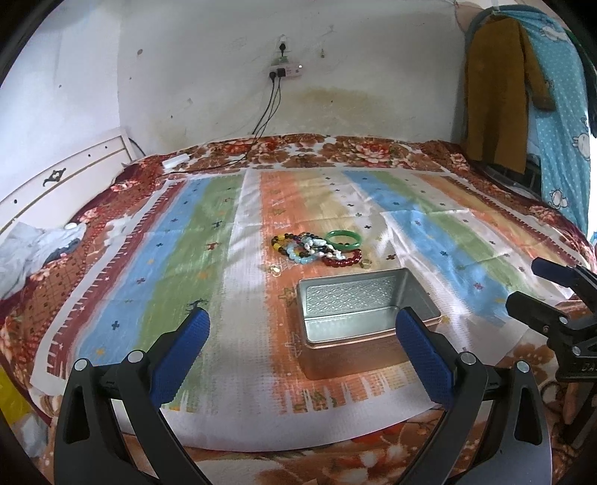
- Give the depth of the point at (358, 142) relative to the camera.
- 1085 mm
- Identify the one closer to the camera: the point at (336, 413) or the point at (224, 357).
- the point at (336, 413)
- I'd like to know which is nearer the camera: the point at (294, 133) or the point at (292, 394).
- the point at (292, 394)
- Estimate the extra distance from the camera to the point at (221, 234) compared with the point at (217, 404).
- 284 mm
